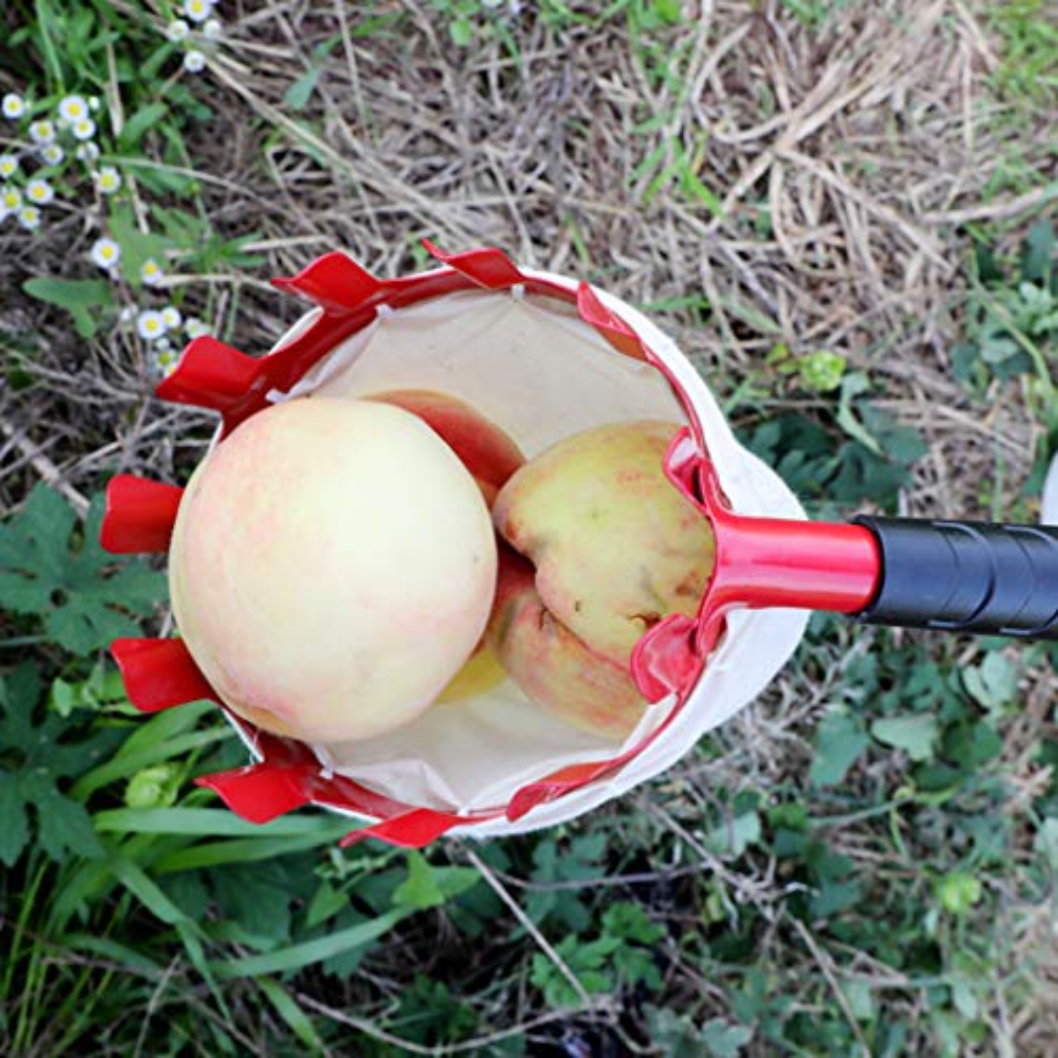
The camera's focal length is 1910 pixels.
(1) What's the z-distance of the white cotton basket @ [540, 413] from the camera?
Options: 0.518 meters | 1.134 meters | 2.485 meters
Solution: 0.518 meters
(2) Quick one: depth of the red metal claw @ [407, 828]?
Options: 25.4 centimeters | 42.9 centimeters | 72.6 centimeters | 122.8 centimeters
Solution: 42.9 centimeters
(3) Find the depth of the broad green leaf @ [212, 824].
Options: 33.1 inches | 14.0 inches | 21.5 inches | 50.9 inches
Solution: 21.5 inches
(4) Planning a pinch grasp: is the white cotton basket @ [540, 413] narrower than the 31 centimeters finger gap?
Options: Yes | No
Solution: Yes
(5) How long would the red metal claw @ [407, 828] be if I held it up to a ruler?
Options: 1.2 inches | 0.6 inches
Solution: 1.2 inches
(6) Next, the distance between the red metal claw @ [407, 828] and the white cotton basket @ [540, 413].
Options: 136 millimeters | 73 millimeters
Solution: 136 millimeters
